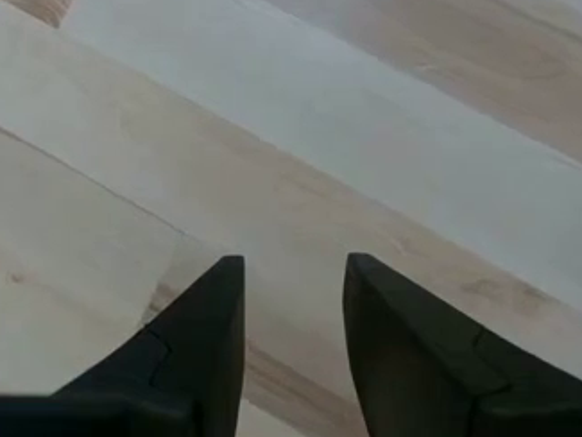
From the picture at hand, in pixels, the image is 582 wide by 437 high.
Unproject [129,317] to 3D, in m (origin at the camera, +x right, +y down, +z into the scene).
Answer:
(-0.062, 0.038, 0.220)

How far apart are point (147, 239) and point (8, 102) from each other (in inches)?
3.06

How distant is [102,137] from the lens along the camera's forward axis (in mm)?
214

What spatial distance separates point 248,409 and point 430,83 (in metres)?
0.14

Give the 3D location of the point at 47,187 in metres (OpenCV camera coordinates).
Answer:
(-0.095, -0.012, 0.218)

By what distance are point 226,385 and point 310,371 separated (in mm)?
141

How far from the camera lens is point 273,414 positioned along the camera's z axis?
0.22m

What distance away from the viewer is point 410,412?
7.6cm

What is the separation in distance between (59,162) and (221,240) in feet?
0.23

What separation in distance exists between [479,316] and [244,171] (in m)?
0.10

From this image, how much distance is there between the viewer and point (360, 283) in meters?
0.09

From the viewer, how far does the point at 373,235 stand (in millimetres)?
211

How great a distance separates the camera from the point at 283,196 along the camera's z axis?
0.21m

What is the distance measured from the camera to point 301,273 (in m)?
0.21

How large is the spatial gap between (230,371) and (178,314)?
11 millimetres

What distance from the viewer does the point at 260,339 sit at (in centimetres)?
21.7

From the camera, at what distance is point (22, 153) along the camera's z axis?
0.22m

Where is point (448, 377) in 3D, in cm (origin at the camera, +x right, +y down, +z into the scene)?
(1.7, 1.7, 6.5)
